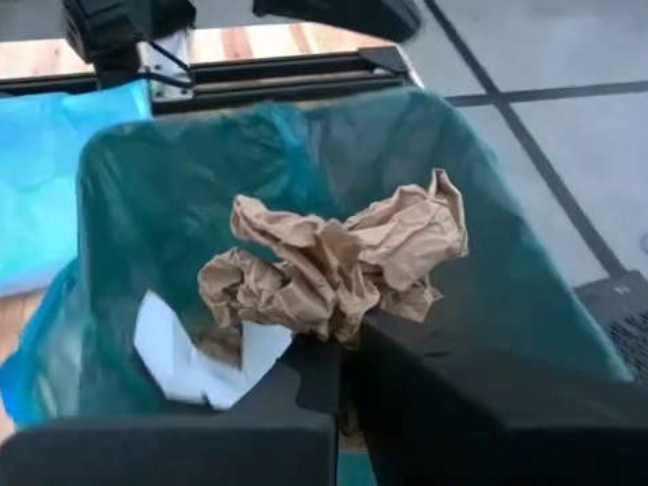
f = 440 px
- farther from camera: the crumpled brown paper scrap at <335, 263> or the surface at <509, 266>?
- the surface at <509, 266>
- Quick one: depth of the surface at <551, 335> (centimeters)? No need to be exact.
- 19 cm
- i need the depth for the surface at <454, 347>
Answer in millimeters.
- 67 mm
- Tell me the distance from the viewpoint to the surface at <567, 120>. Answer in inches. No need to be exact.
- 75 in
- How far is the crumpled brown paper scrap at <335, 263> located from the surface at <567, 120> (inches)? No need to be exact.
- 84 in
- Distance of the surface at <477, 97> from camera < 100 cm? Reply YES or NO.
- NO
